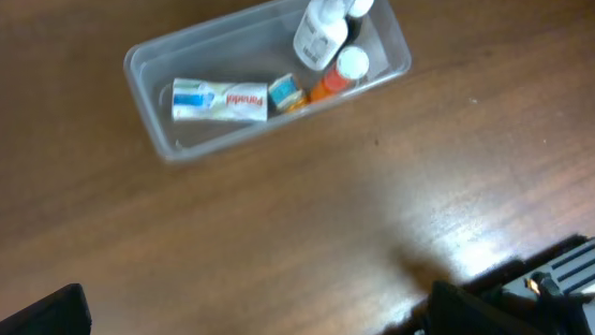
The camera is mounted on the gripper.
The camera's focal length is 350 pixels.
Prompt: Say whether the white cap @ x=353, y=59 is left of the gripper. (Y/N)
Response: N

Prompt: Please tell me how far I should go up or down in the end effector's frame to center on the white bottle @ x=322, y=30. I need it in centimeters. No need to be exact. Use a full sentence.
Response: The up/down offset of the white bottle @ x=322, y=30 from the tool axis, in the gripper's own frame, is 5 cm up.

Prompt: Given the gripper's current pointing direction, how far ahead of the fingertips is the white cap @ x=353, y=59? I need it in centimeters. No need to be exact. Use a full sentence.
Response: Projected onto the approach axis, the distance from the fingertips to the white cap @ x=353, y=59 comes to 31 cm.

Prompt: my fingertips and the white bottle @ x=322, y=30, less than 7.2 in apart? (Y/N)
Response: N

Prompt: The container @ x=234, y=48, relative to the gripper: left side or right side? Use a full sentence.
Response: Compared with the jaws, the container @ x=234, y=48 is off to the left.

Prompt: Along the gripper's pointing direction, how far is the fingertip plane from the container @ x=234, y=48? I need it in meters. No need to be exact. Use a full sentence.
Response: Depth-wise, along the approach, the container @ x=234, y=48 lies in front of the fingers by 0.43 m.

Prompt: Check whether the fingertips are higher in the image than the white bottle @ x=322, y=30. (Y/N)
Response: N.

